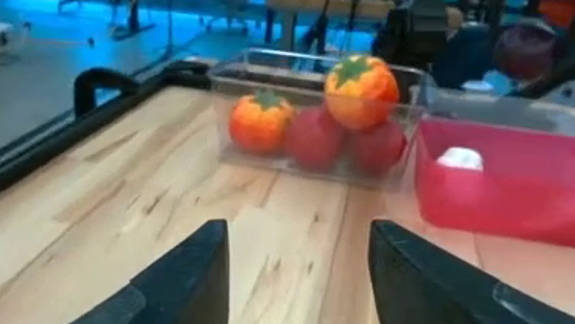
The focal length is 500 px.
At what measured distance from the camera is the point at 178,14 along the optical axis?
4692 mm

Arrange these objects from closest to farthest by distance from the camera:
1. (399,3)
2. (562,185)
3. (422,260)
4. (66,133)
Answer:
1. (422,260)
2. (562,185)
3. (66,133)
4. (399,3)

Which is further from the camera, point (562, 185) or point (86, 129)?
point (86, 129)

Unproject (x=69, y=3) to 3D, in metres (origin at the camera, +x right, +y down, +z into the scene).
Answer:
(-2.286, -1.657, 5.016)

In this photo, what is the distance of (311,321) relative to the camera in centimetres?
35.2

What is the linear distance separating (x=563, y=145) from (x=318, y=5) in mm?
1501

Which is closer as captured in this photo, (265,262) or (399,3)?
(265,262)

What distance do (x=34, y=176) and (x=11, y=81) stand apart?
3270 millimetres

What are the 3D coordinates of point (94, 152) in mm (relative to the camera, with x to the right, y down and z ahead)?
(-226, -11, 561)

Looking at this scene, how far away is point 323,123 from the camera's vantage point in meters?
0.52

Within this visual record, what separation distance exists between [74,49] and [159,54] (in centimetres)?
74.4

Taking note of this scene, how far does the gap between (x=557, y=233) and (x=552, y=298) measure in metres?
0.09

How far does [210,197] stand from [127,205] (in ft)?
0.26

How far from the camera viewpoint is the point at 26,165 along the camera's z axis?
1.629ft

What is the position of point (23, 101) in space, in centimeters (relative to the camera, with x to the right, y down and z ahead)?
(-163.7, -37.4, 295.3)

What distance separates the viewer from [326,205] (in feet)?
1.65

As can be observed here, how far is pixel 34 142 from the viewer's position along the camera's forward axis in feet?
1.74

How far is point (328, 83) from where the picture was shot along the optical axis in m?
0.52

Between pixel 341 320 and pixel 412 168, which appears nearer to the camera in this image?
pixel 341 320

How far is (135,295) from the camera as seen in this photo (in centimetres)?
7.0

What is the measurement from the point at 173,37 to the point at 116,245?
14.144ft

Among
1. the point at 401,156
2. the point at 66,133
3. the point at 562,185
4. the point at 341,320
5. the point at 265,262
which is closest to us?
the point at 341,320

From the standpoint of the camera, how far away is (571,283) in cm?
42.3
